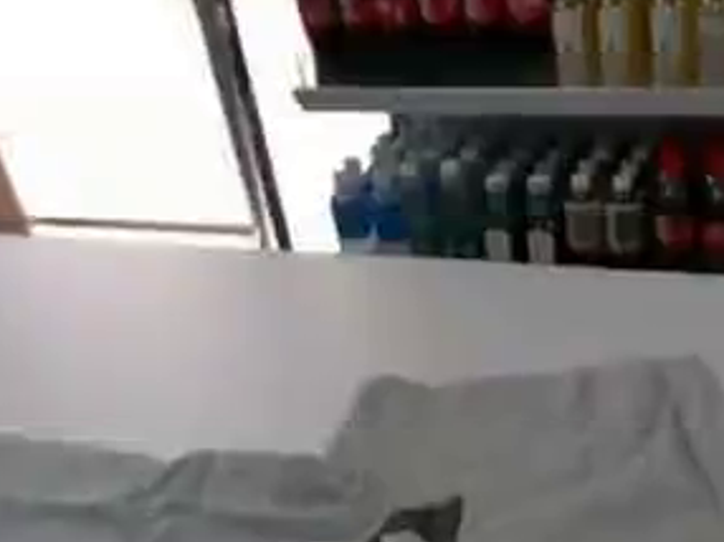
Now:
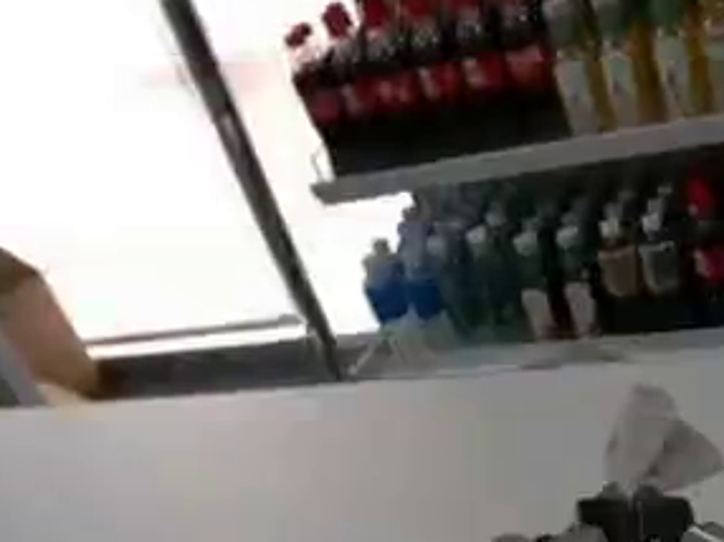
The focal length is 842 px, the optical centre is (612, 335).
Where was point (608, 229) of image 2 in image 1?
[578, 182]
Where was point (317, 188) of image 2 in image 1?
[299, 93]
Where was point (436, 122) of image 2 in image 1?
[428, 47]
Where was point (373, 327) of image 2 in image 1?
[333, 242]
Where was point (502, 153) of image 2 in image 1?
[488, 89]
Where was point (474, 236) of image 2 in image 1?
[447, 169]
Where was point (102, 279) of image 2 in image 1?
[61, 151]
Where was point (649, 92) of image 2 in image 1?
[640, 55]
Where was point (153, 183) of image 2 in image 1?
[126, 65]
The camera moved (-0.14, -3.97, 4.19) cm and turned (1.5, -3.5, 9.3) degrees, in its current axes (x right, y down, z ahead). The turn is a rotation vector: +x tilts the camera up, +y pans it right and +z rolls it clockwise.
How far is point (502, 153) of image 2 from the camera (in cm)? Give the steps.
Match in image 1: (488, 89)
Lens distortion: small
Without the rotation = (488, 89) rotated by (-1.5, 3.5, -9.3) degrees = (505, 133)
Parallax in y = 133 - 153 = -20 px
Pixels from centre = 133 - 335 = -202 px
Depth = (focal length * move down - pixels from centre * move ahead) / parallax = (842 * (-3.97) - (-202) * 4.19) / (-20) = (-3342.74 - (-846.38)) / (-20) = -2496.36 / (-20) = 124.8 cm
